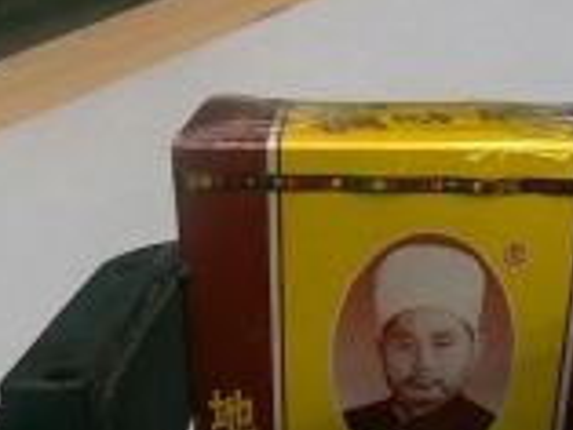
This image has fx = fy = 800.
- camera depth of the red-and-yellow box at pixel <428, 402>: 92 mm
- camera depth of the point at <571, 337>: 88 mm
- camera depth of the point at <140, 114>: 387 mm
- camera depth of the point at <217, 307>: 90 mm
- camera depth of the point at <410, 56>: 407 mm
- camera depth of the point at <399, 162>: 84 mm
